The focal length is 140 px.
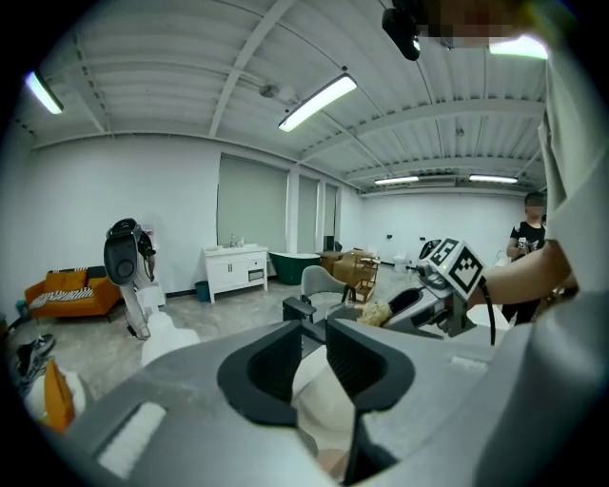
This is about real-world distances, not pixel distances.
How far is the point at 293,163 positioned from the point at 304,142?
0.68 meters

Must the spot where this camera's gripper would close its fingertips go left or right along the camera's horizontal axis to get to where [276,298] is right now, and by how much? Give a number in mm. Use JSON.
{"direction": "left", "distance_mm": 514}

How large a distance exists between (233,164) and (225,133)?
574 mm

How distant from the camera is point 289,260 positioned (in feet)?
8.47

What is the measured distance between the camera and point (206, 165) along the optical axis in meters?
1.96

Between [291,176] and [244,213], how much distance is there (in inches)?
54.76

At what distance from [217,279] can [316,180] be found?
3.29 metres

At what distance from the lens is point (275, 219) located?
3.09 m

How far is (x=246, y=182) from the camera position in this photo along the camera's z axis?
8.348 ft

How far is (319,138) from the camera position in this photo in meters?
2.29

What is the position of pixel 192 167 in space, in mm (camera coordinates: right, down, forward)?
(-1885, -1300, 1813)

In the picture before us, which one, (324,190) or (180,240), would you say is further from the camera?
(324,190)

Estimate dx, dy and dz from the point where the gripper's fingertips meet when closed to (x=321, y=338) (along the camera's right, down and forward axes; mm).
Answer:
(28, 185, 226)

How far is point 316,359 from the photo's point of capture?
396 millimetres

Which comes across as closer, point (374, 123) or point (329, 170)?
point (374, 123)

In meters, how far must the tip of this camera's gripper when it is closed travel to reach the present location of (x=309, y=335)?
0.30

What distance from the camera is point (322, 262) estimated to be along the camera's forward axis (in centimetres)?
333.2

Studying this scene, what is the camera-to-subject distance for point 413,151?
2.18 meters

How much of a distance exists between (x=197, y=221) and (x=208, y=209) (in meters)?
0.27

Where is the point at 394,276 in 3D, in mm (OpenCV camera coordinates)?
(2237, 764, 3323)

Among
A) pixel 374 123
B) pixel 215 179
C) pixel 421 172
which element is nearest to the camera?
pixel 374 123

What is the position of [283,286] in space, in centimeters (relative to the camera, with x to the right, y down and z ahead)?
(-46.7, 77.7, 269.1)

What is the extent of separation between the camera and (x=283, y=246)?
331.5cm

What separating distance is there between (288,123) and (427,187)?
12.471 ft

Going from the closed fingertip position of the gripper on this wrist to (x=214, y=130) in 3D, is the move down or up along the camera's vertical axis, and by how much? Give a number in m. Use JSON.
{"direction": "up", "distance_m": 1.822}

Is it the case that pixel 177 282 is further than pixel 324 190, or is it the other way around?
pixel 324 190

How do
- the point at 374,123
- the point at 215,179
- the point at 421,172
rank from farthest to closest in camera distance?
the point at 421,172, the point at 215,179, the point at 374,123
